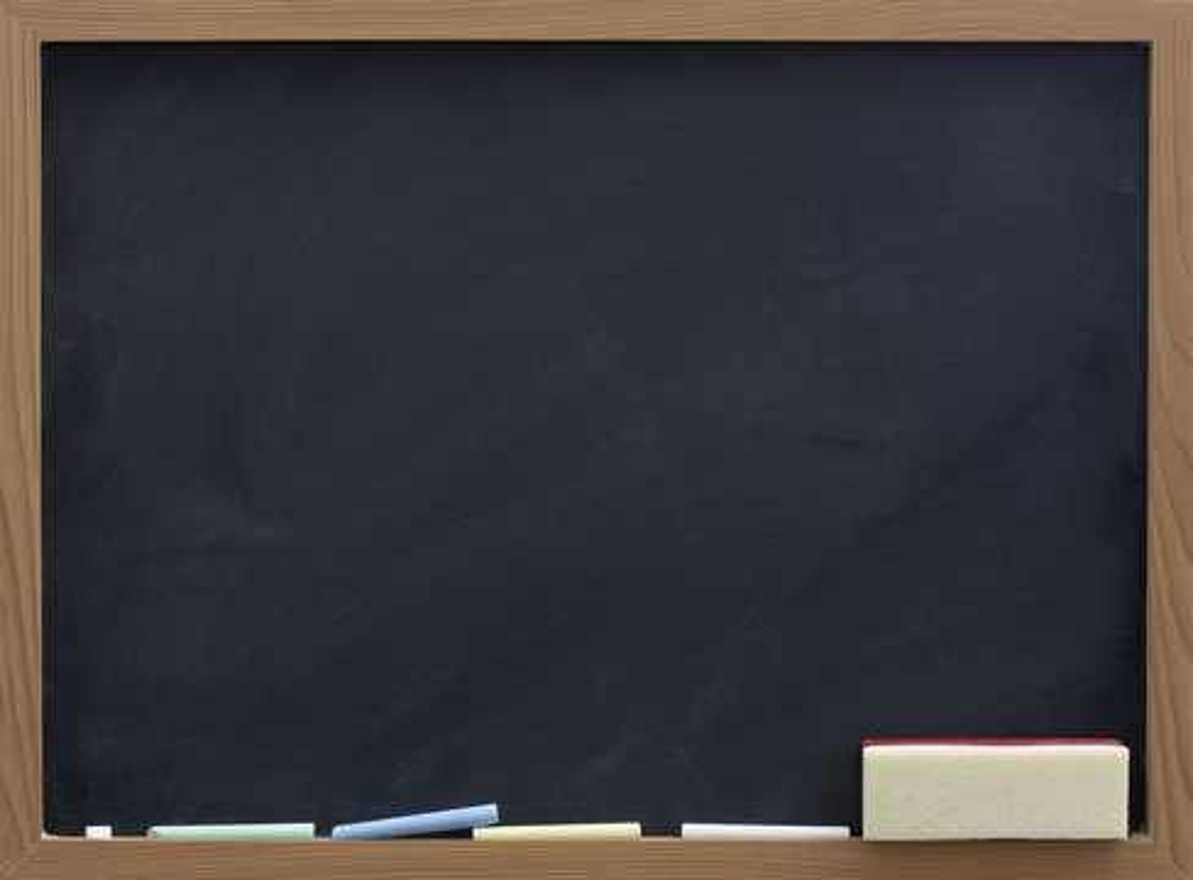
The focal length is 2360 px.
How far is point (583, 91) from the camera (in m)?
1.146
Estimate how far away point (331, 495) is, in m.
1.150
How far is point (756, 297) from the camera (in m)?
1.147
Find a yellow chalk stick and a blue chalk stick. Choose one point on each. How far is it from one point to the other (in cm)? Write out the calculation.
Yellow chalk stick: pixel (563, 832), depth ≈ 114.8 cm
Blue chalk stick: pixel (419, 825), depth ≈ 114.5 cm
Offset in the image plane ≈ 7.0 cm
Depth offset = 114.8 − 114.5 = 0.3 cm
Distance = √(offset in the image plane² + depth offset²) = √(7.0² + 0.3²) = 7.0 cm
